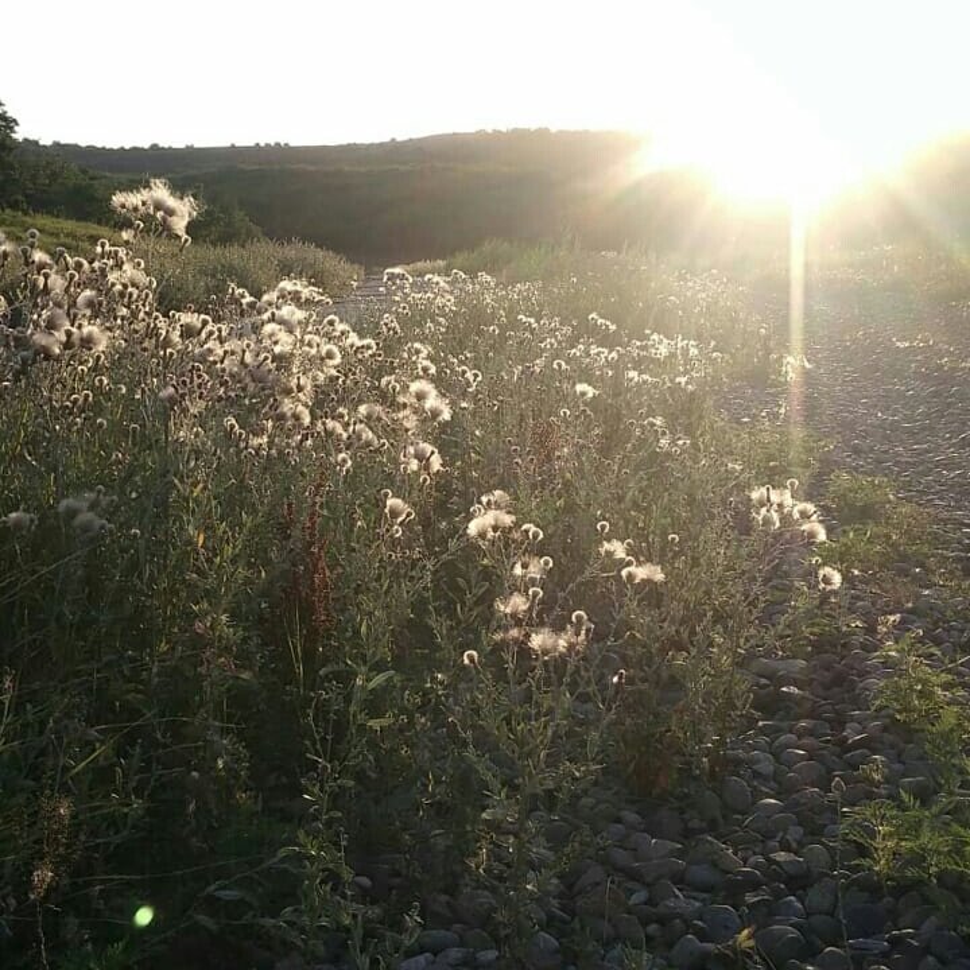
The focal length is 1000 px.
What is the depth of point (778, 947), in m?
2.580
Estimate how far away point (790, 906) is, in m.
2.730
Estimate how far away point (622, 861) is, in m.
2.959
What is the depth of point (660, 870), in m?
2.918
